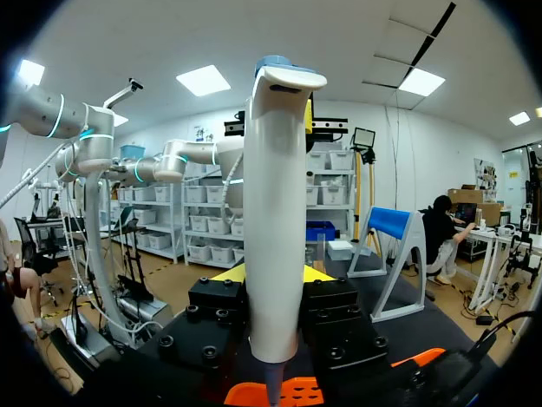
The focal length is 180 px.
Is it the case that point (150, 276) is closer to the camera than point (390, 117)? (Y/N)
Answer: Y
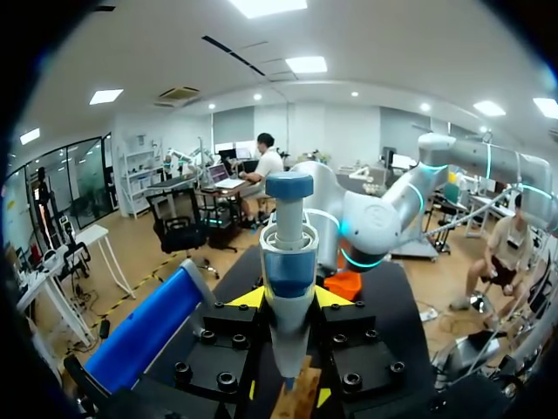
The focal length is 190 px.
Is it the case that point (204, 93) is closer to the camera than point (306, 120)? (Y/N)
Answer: Y
